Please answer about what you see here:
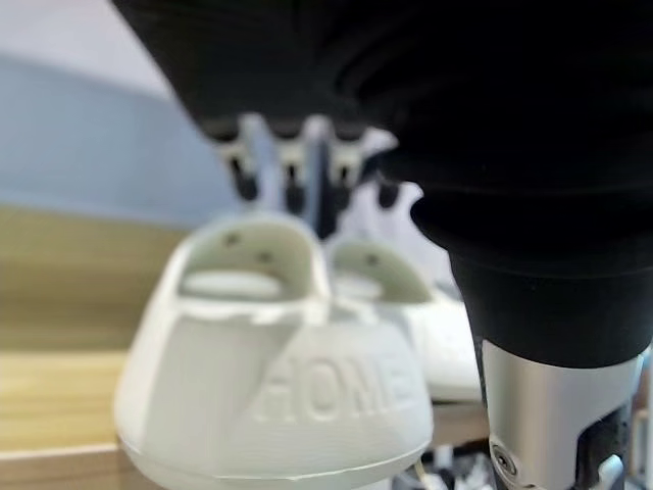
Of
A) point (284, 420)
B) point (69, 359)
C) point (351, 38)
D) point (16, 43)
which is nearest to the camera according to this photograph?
point (351, 38)

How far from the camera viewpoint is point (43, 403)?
103 mm

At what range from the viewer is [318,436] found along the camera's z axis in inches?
3.24

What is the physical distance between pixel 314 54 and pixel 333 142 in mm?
66

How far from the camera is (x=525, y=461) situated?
0.100 m

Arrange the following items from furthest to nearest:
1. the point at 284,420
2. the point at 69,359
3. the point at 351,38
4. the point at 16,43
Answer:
the point at 16,43, the point at 69,359, the point at 284,420, the point at 351,38

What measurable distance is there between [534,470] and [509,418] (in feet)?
0.068

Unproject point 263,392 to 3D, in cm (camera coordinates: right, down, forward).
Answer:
(-1.9, 3.4, 8.5)

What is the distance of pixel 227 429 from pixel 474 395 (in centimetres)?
11.3

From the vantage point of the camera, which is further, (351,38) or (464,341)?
(464,341)

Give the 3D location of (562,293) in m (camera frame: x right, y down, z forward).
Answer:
(0.052, 0.007, 0.073)

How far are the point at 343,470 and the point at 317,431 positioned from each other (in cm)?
1.1

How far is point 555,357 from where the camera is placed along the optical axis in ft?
0.264

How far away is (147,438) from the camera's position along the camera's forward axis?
8.2cm

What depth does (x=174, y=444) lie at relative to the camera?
80 mm

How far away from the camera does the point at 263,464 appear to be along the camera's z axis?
7.7 centimetres

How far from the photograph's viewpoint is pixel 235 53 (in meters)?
0.075

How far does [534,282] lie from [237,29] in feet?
0.282

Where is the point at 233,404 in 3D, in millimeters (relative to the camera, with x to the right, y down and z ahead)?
(-26, 37, 83)

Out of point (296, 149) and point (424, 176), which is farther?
point (296, 149)

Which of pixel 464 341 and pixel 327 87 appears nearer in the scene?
pixel 327 87

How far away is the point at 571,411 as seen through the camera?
0.086 m
